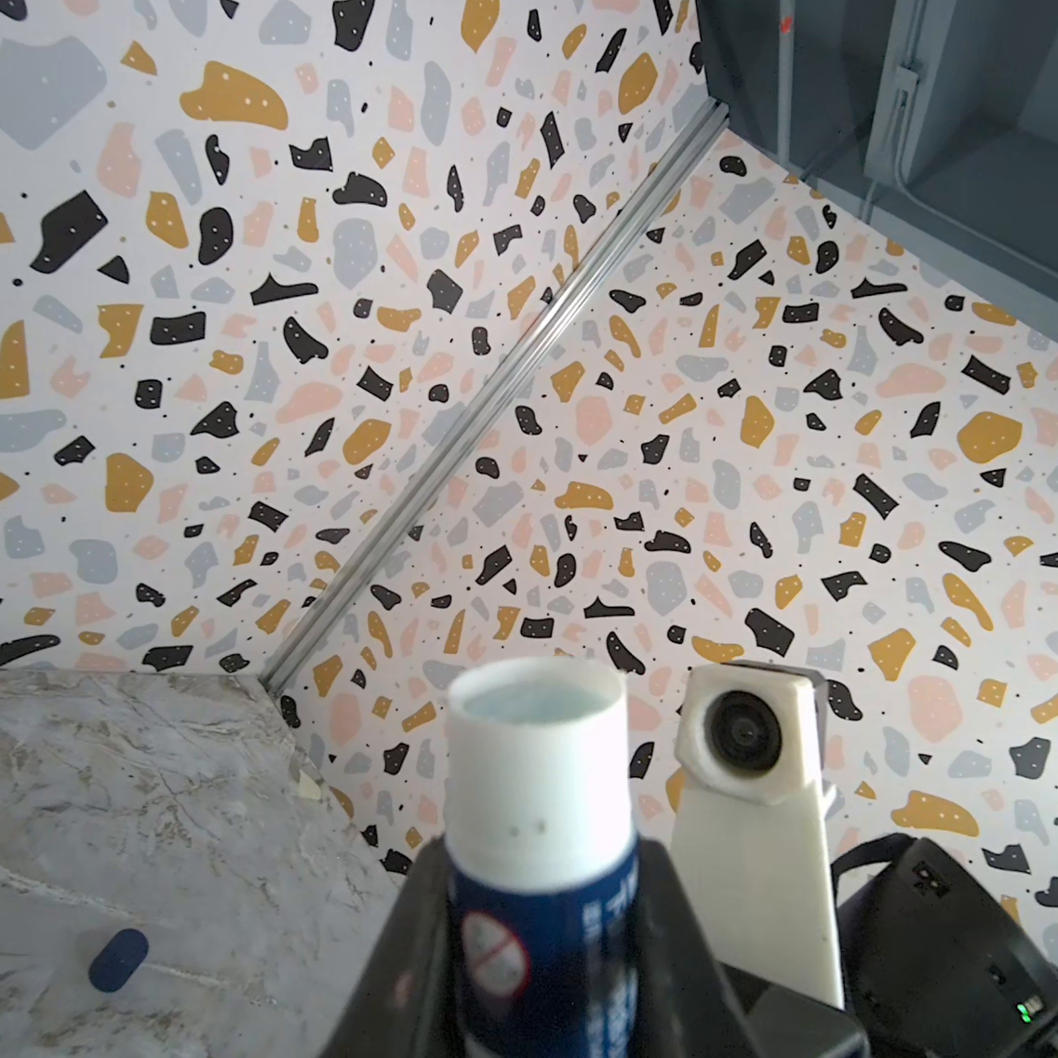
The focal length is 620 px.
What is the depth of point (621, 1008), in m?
0.078
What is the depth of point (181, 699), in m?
0.684
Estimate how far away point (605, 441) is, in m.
0.816
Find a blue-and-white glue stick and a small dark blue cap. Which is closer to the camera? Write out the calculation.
Blue-and-white glue stick: at (542, 838), depth ≈ 7.2 cm
Small dark blue cap: at (113, 967), depth ≈ 41.0 cm
Compare the depths: 7.2 < 41.0
Closer: blue-and-white glue stick
